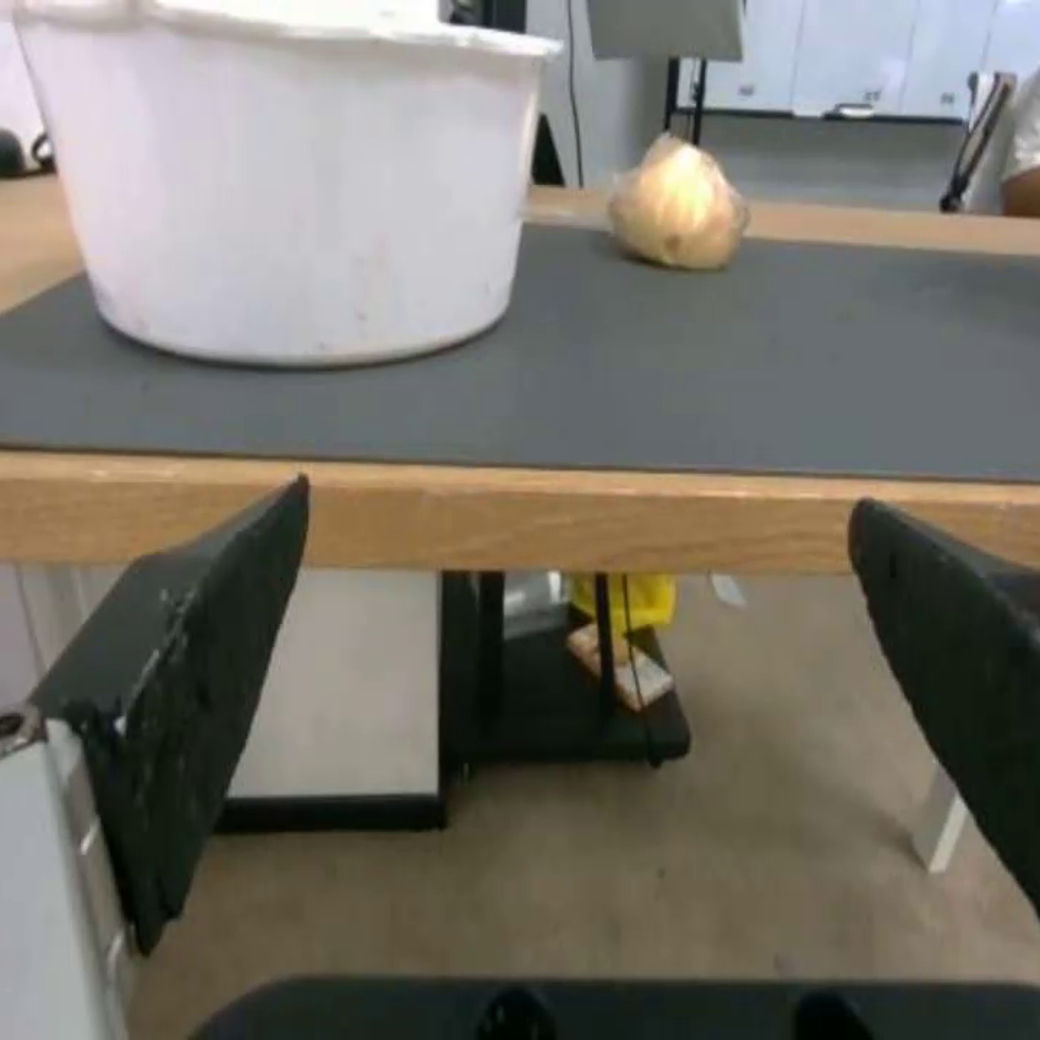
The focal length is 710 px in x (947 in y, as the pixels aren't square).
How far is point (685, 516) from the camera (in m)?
0.247
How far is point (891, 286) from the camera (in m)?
0.490
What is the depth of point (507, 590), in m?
1.391
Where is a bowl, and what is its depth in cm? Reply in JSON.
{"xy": [278, 175], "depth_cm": 25.3}
